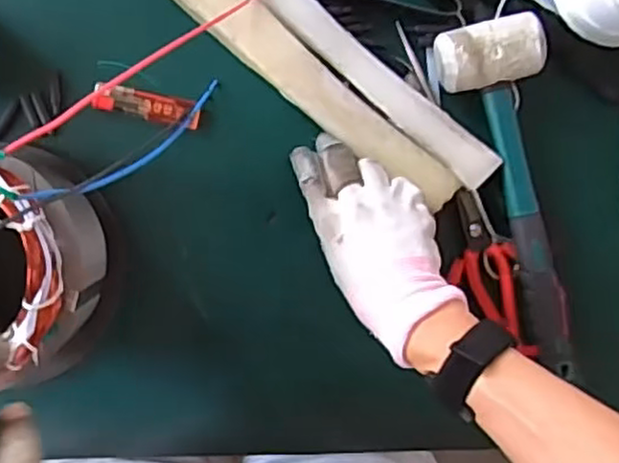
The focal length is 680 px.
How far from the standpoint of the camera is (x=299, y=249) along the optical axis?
56.3cm

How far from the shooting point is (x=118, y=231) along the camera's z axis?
52.9 centimetres

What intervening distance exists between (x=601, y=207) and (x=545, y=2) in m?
0.165

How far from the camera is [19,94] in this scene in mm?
516

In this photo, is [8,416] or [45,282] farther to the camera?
[45,282]

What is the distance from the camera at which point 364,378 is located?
568 mm

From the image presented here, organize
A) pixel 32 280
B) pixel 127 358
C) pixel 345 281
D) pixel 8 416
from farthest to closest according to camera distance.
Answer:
pixel 127 358 > pixel 345 281 > pixel 32 280 > pixel 8 416

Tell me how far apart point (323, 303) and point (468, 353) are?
17.1 cm

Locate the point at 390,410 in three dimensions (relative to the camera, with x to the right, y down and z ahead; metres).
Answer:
(0.060, 0.144, 0.568)

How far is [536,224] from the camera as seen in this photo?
21.62 inches

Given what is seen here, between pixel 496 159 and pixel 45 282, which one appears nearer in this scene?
pixel 45 282

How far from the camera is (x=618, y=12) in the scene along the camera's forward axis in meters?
0.518

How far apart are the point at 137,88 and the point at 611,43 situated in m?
0.365

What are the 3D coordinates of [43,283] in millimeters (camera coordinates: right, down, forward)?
(-150, 30, 363)

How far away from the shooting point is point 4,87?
51.3cm

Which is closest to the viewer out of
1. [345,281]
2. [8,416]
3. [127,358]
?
[8,416]

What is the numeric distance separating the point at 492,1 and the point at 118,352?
1.325 ft

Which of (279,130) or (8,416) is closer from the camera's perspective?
(8,416)

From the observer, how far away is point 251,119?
54.8 centimetres

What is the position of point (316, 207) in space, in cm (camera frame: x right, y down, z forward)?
(0.2, -1.8, 49.5)

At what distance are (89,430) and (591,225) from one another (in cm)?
43.8

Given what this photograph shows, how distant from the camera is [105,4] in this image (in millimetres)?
519

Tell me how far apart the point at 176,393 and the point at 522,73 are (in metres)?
0.370
